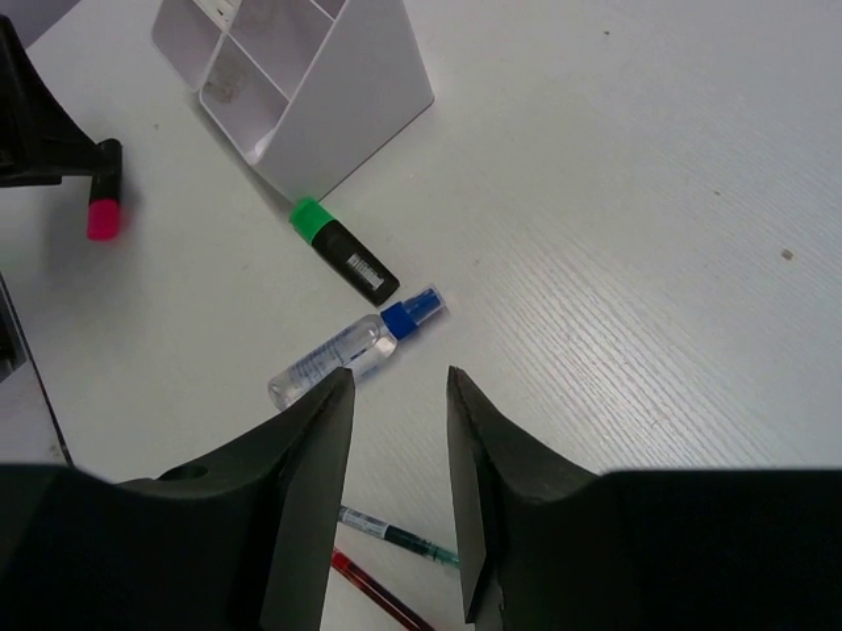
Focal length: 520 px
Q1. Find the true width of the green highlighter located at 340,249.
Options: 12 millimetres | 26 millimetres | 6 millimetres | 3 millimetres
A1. 26 millimetres

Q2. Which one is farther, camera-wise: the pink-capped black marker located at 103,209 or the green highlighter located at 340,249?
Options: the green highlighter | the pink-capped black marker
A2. the pink-capped black marker

